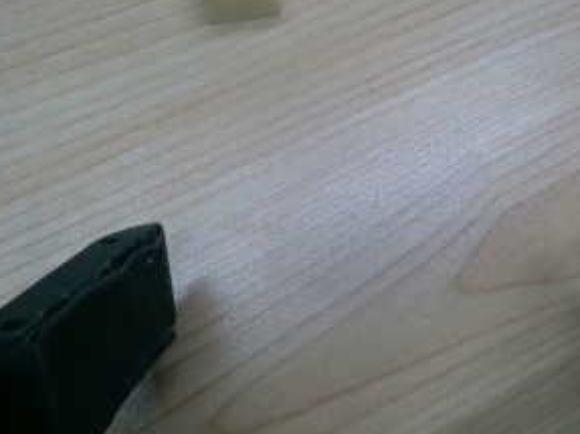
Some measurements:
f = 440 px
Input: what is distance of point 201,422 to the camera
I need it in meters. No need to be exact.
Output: 0.09 m.
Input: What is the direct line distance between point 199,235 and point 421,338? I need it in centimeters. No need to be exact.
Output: 6 cm.
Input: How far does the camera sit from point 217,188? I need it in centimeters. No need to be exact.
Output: 11 cm.
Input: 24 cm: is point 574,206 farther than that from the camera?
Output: No.
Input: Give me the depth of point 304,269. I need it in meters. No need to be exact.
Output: 0.10 m.
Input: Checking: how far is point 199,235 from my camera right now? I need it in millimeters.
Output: 109 mm.
